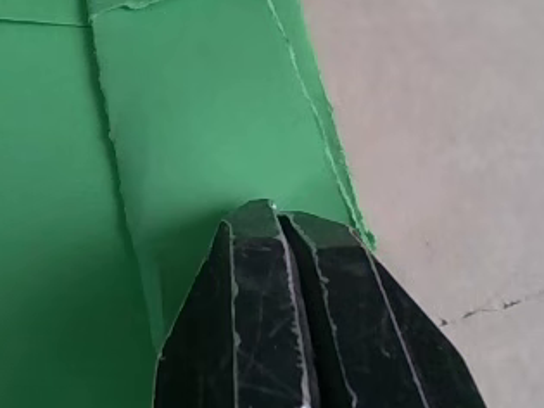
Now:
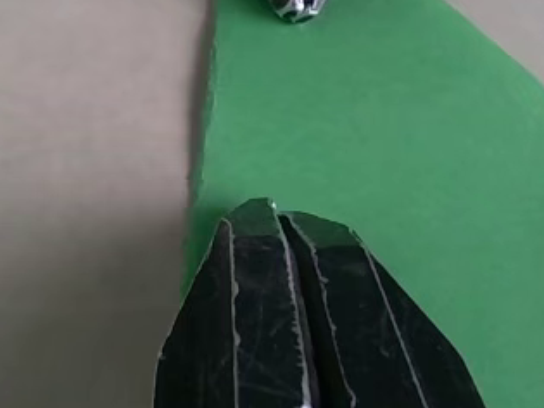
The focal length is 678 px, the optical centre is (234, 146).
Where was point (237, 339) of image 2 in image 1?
on the gripper
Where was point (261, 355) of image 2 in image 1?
on the gripper
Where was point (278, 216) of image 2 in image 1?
on the gripper
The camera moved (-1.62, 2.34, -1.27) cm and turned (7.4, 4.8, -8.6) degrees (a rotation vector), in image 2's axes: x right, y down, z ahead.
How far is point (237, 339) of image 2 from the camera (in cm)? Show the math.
Same point in image 1: it moves with the camera, so can't triangulate
Depth by eye ~ 6.2 cm
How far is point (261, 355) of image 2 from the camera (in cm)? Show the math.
Same point in image 1: it moves with the camera, so can't triangulate
Depth by eye ~ 6.1 cm
